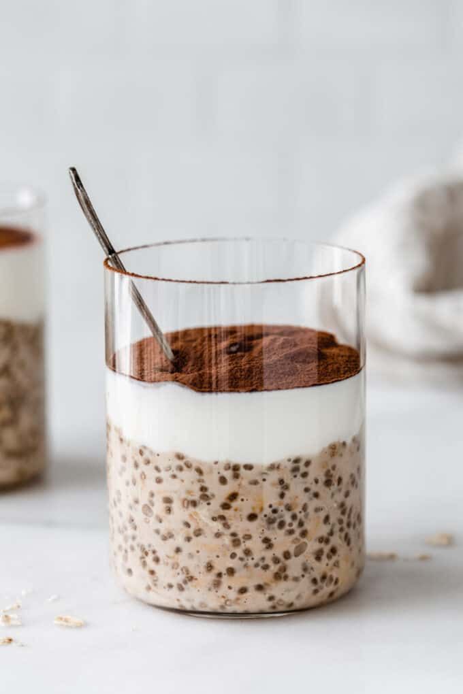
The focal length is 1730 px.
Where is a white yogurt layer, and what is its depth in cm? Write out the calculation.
Position in the image: (235, 418)
Edge pixels: (108, 416), (362, 422)
Apparent size = sqrt((362 - 108)^2 + (422 - 416)^2) = 254 px
Physical size ≈ 7.6 cm
Depth = focal length * physical size / apparent size = 1730 * 7.6 / 254 = 51.8 cm
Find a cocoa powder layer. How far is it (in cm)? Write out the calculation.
Position in the image: (242, 359)
Edge pixels: (110, 359), (358, 357)
Apparent size = sqrt((358 - 110)^2 + (359 - 357)^2) = 248 px
Physical size ≈ 7.4 cm
Depth = focal length * physical size / apparent size = 1730 * 7.4 / 248 = 51.6 cm
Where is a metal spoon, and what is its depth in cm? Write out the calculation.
Position in the image: (117, 261)
Edge pixels: (69, 169), (173, 362)
Apparent size = sqrt((173 - 69)^2 + (362 - 169)^2) = 219 px
Physical size ≈ 6.7 cm
Depth = focal length * physical size / apparent size = 1730 * 6.7 / 219 = 52.9 cm
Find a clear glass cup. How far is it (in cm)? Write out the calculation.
Position in the image: (237, 424)
Edge pixels: (235, 614), (237, 239)
Apparent size = sqrt((237 - 235)^2 + (614 - 239)^2) = 375 px
Physical size ≈ 11.3 cm
Depth = focal length * physical size / apparent size = 1730 * 11.3 / 375 = 52.1 cm
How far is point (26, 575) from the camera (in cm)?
57.6
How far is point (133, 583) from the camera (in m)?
0.539
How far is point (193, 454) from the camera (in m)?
0.516
